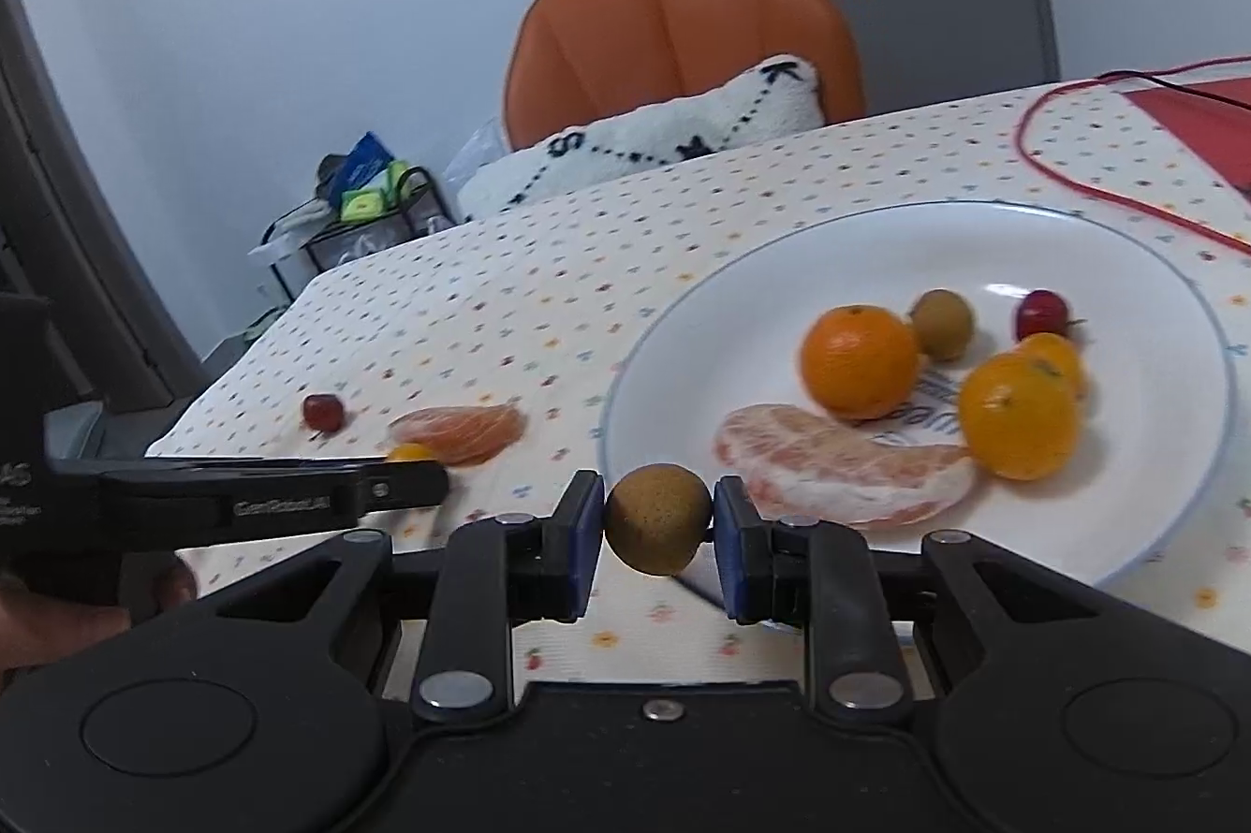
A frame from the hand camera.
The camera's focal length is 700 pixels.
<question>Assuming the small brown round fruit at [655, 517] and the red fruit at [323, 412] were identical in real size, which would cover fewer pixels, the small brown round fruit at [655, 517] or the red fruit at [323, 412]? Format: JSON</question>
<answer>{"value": "the red fruit"}</answer>
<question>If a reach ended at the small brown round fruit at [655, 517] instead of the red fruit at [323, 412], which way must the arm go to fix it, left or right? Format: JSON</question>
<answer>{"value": "left"}</answer>
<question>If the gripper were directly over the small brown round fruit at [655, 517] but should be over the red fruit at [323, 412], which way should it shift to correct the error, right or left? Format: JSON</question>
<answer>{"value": "left"}</answer>
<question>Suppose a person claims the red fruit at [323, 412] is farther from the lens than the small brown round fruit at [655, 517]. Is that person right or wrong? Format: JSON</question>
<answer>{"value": "right"}</answer>
